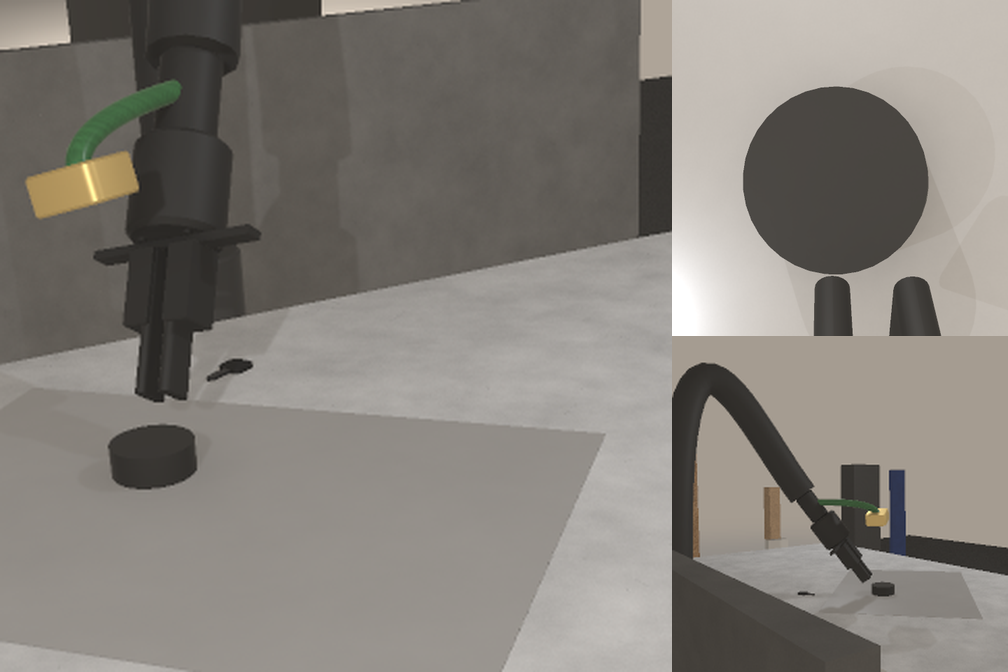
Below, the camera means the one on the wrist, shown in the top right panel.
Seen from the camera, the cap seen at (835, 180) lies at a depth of 13 cm.
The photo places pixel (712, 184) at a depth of 16 cm.
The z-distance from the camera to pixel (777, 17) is 16 cm.
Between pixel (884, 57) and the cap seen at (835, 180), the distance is 4 cm.
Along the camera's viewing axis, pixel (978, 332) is 14 cm out.
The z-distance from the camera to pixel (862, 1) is 15 cm.
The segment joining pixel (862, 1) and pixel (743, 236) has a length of 8 cm.
